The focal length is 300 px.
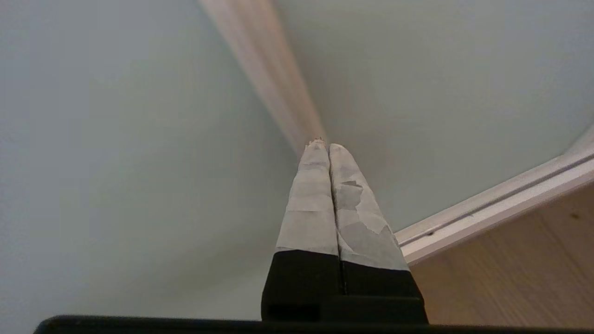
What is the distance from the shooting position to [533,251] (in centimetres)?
61.1

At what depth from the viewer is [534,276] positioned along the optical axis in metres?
0.602

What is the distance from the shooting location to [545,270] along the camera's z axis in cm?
59.5

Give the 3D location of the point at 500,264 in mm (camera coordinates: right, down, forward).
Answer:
(433, 206, 632)

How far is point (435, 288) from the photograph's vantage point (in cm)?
64.7

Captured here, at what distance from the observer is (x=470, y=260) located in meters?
0.661

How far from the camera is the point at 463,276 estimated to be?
648 mm

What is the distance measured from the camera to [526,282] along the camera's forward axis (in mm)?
606

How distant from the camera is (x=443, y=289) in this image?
644 millimetres

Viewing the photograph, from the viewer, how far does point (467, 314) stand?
0.612 meters
